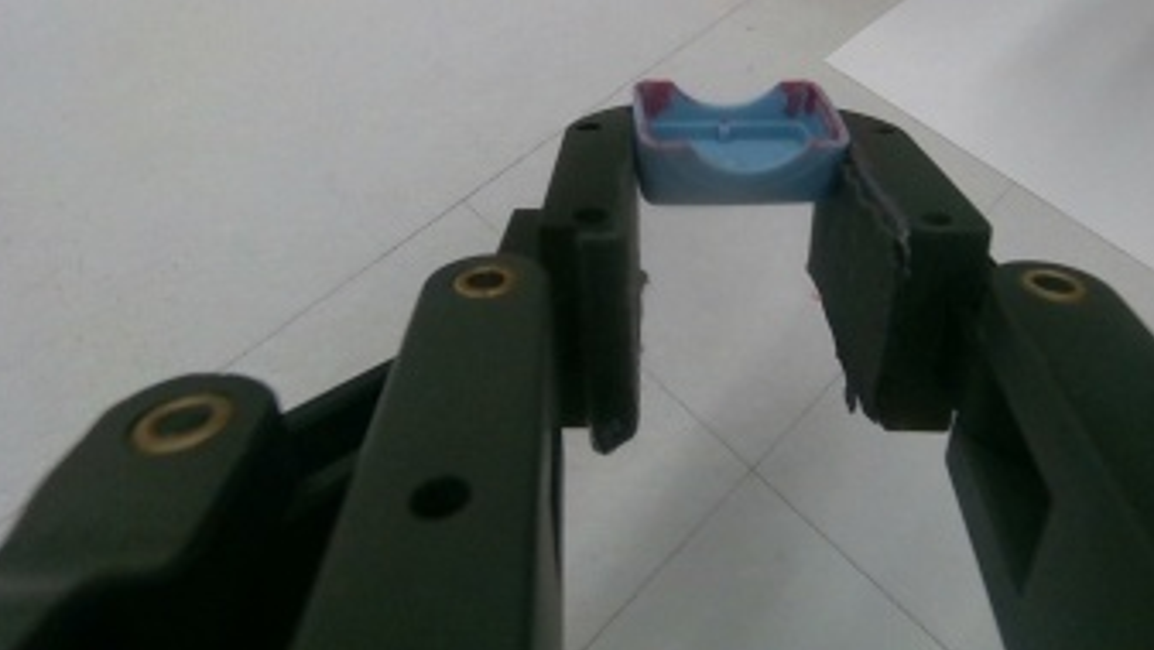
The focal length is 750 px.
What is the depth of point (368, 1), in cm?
22.1
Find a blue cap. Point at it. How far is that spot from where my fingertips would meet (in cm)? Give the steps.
Where the fingertips would meet: pixel (711, 211), depth ≈ 10.8 cm
Blue cap: pixel (741, 145), depth ≈ 8.4 cm
Ahead = object depth − fingertip depth = 8.4 − 10.8 = -2.4 cm
Right of the fingertips ≈ 0.2 cm
Down from the fingertips ≈ -0.6 cm
Distance = √(ahead² + right² + down²) = √((-2.4)² + 0.2² + (-0.6)²) = 2.5 cm
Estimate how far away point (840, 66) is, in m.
0.202
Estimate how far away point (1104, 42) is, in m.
0.206
